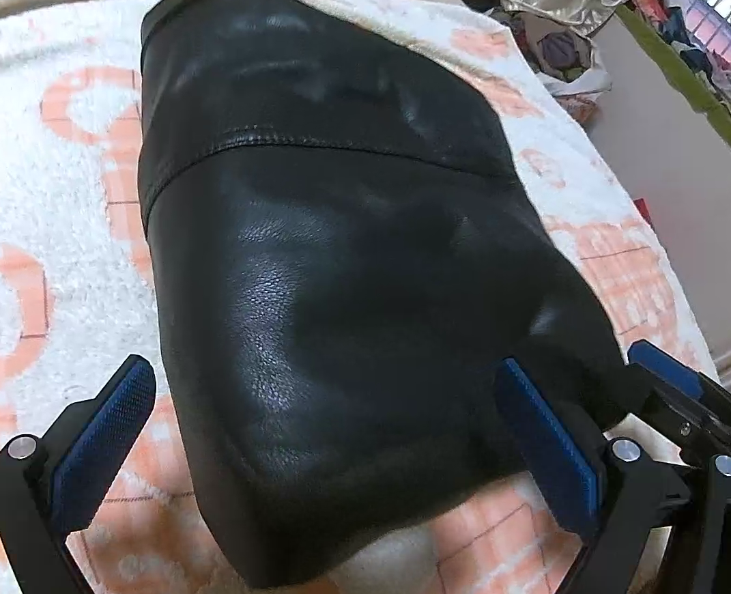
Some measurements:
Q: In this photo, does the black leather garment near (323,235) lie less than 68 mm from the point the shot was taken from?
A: No.
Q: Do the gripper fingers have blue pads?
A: Yes, they do
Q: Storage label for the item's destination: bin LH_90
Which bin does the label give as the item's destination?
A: LH_90
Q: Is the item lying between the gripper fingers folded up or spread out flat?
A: Folded up
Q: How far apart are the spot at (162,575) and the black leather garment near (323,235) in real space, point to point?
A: 154 mm.
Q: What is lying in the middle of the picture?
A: A black leather-like item
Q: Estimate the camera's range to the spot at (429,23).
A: 539 mm.
